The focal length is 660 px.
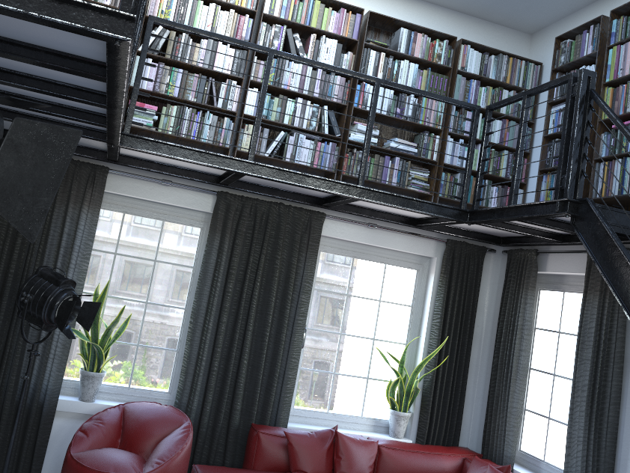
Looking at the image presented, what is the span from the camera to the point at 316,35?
557cm

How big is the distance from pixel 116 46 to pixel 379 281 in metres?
4.10

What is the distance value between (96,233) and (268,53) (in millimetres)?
2007

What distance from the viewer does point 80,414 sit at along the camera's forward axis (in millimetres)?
5089

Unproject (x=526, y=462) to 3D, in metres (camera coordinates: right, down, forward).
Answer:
(1.74, 1.85, 5.60)

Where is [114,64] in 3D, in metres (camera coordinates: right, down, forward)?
(-0.76, -0.65, 2.48)

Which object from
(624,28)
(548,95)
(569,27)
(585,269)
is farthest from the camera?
(569,27)

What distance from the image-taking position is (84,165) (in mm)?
5034

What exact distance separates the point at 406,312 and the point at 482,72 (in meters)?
2.28

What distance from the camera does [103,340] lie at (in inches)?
199

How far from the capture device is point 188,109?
201 inches

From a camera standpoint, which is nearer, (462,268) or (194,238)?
(194,238)

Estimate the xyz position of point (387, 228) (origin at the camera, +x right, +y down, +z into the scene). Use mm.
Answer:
(636, -71, 5797)

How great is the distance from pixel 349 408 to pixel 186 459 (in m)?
1.76

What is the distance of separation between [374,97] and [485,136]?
0.93 metres

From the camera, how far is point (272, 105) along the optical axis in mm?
5318

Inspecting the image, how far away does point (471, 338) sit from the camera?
5956 millimetres

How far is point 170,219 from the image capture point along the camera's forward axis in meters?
5.44

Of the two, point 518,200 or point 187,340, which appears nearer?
point 187,340

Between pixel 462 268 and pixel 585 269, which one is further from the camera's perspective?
pixel 462 268

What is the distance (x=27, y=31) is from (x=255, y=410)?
3644mm

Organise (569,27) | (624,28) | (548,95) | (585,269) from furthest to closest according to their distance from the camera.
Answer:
(569,27) > (548,95) > (585,269) > (624,28)

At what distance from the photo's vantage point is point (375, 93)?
192 inches
